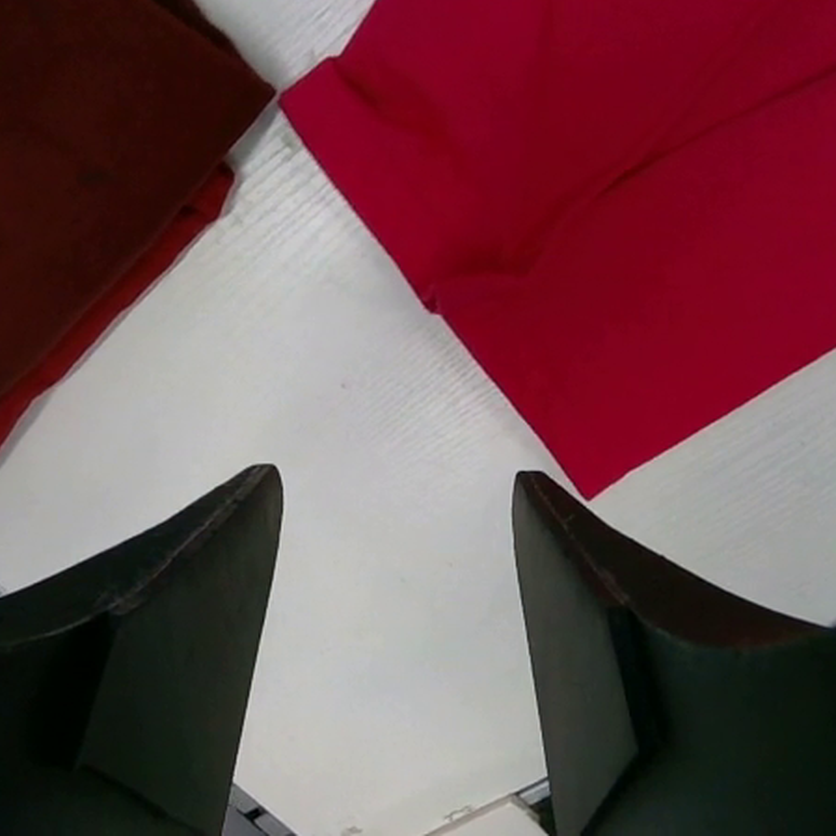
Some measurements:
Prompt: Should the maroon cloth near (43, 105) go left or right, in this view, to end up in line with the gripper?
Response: Right

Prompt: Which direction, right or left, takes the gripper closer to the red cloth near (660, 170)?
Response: Right

